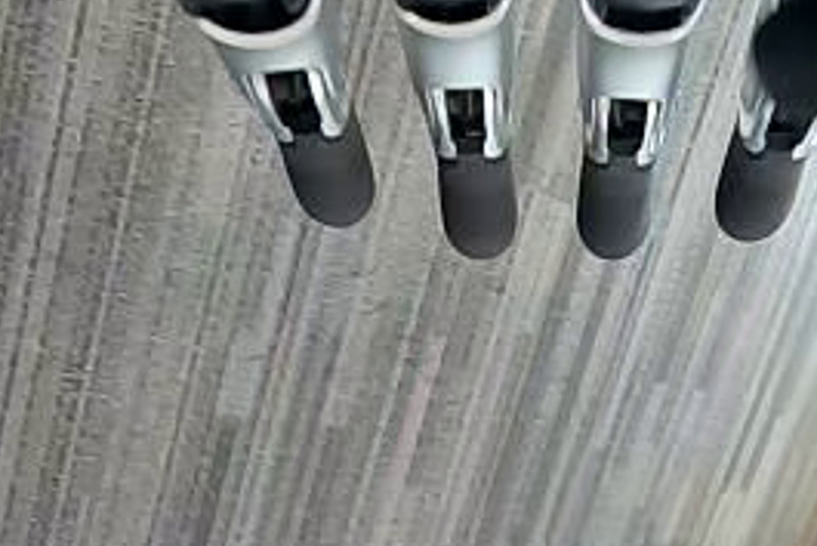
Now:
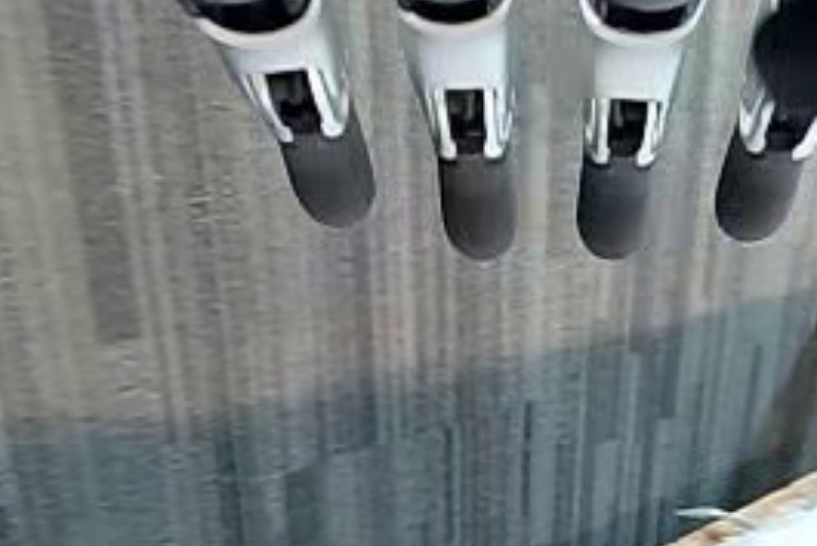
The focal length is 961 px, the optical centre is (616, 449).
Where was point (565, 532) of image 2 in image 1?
out of view
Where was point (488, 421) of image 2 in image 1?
out of view
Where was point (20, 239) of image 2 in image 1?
out of view
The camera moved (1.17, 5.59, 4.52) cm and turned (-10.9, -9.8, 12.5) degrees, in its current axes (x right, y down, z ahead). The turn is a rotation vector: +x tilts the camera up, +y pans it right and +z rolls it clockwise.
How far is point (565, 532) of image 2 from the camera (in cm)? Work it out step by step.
In image 1: out of view, so can't triangulate
Depth ≈ 99.6 cm
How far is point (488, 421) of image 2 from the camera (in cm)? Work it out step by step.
In image 1: out of view, so can't triangulate
Depth ≈ 87.3 cm
